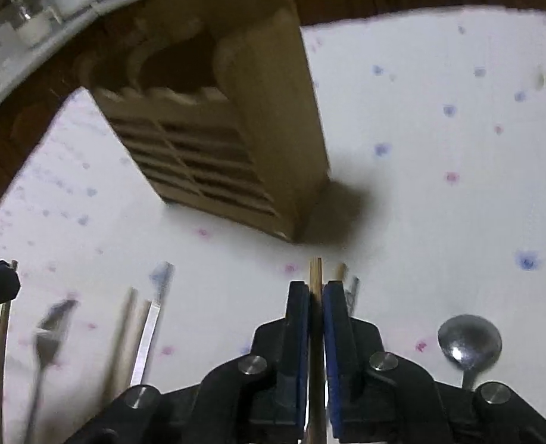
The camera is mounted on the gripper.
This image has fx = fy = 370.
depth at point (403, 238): 22.1 centimetres
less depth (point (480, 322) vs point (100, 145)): point (480, 322)
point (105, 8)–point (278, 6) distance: 141.5 centimetres
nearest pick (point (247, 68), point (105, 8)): point (247, 68)
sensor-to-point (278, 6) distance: 17.6 centimetres
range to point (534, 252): 18.1 centimetres
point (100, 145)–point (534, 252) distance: 46.7 centimetres
